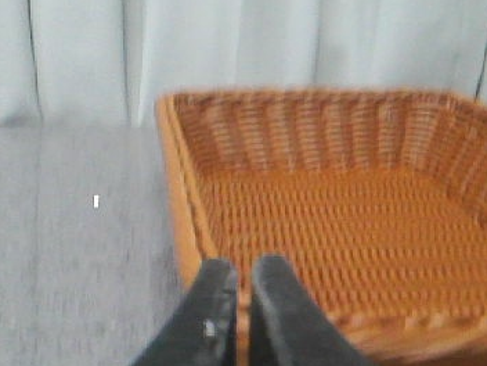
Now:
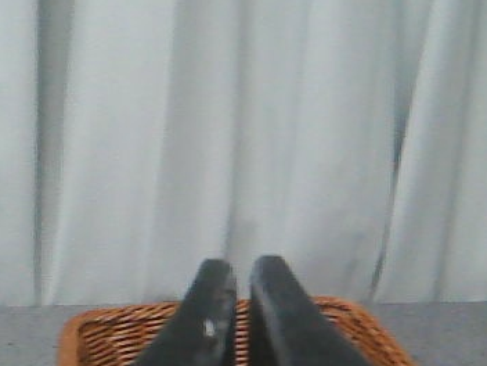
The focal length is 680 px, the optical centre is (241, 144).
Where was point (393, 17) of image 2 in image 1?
out of view
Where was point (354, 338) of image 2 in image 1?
[456, 124]
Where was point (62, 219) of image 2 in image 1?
[148, 33]
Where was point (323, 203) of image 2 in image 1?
[418, 15]
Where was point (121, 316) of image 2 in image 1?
[211, 96]
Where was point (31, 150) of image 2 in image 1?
out of view
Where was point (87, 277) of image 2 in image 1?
hidden
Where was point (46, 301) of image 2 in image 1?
[134, 120]
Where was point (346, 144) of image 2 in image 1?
out of view
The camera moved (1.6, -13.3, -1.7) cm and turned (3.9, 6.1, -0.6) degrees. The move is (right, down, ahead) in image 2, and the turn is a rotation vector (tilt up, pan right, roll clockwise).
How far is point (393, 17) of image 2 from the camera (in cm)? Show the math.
Match in image 1: out of view, so can't triangulate
Depth ≈ 65.7 cm
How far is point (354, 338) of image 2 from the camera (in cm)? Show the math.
Match in image 1: (456, 124)
Lens distortion: small
With the camera's turn undone = (456, 124) rotated by (-3.9, -6.1, 0.6) degrees = (379, 172)
Shift in y = 172 - 338 = -166 px
Pixels from centre = 172 - 144 = 28 px
Depth = (focal length · move down - pixels from centre · move ahead) / shift = (680 · (-13.3) - 28 · (-1.7)) / (-166) = (-9044 - (-47.6)) / (-166) = -8996.4 / (-166) = 54.2 cm
